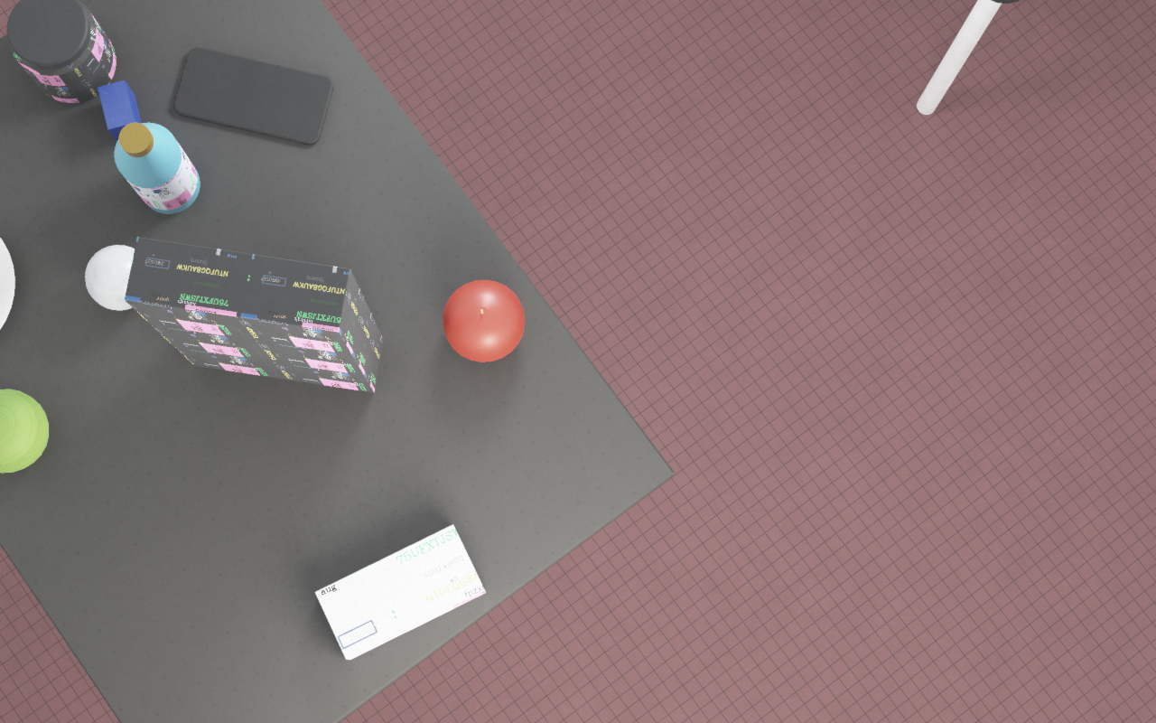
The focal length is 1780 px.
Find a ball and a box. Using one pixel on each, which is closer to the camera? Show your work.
Ball: pixel (109, 276), depth ~ 172.7 cm
Box: pixel (257, 314), depth ~ 148.7 cm
Depths: 148.7 < 172.7
Closer: box
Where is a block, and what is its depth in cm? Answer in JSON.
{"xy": [118, 107], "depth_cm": 178.3}
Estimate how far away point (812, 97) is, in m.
2.647
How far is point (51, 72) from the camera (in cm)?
174.0
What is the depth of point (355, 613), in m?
1.694
